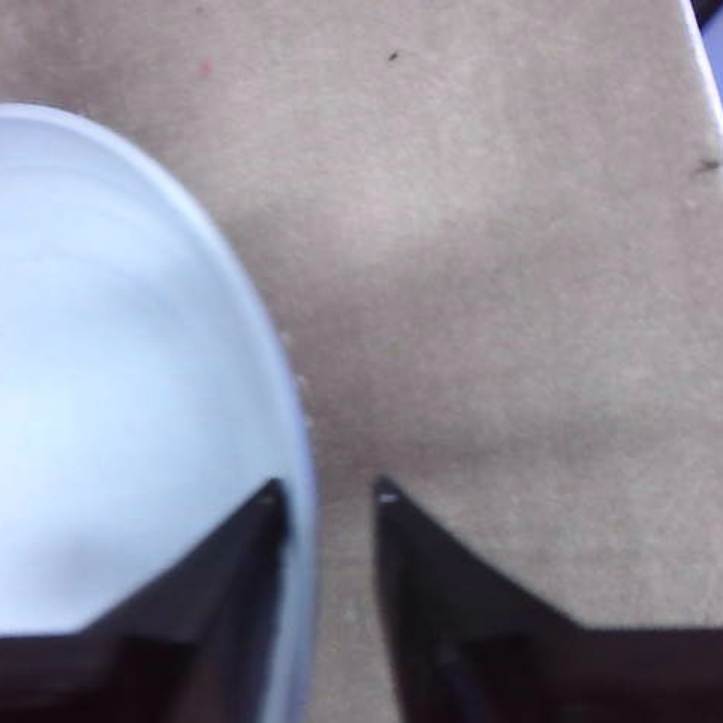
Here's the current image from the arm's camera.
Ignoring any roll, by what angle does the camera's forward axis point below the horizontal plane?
60°
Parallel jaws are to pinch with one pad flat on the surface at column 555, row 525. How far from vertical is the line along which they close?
0°
